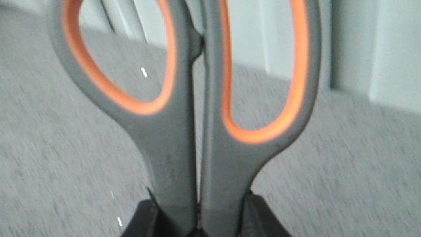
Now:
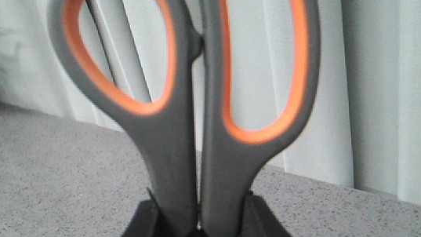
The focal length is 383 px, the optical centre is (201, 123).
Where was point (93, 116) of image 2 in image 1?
hidden
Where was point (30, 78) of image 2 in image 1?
out of view
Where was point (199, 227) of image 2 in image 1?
moved
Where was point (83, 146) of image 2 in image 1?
hidden
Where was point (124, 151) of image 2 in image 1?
[110, 55]
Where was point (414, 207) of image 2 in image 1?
[384, 109]
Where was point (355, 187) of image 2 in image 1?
[333, 89]
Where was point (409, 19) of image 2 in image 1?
out of view
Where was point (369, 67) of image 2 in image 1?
out of view
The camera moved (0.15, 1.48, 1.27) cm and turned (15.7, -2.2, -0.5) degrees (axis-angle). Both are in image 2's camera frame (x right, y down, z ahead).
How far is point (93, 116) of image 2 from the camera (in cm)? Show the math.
In image 1: hidden, so can't triangulate
Estimated depth ≈ 65.6 cm
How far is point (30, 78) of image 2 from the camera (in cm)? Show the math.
In image 1: out of view, so can't triangulate
Estimated depth ≈ 72.0 cm
